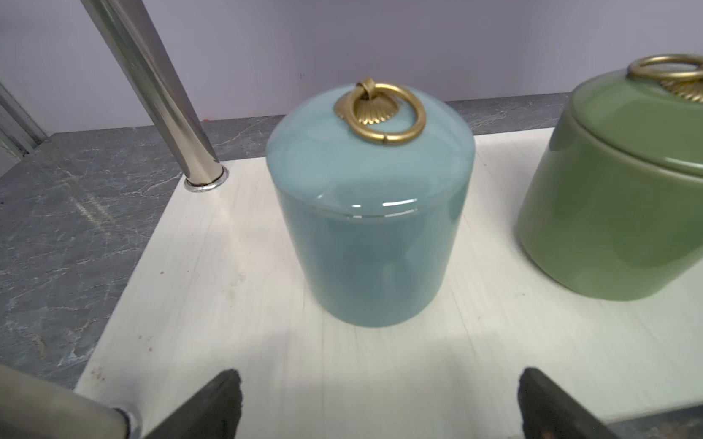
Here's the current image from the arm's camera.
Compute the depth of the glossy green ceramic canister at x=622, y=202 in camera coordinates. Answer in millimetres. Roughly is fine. 100 millimetres.
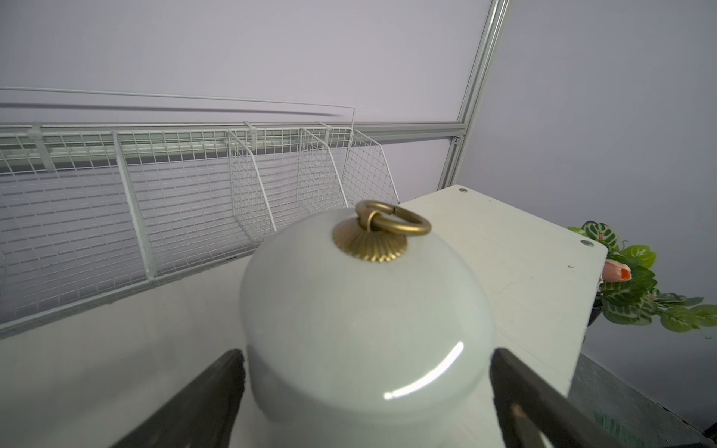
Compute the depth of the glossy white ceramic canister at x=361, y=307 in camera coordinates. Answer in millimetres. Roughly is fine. 58 millimetres.
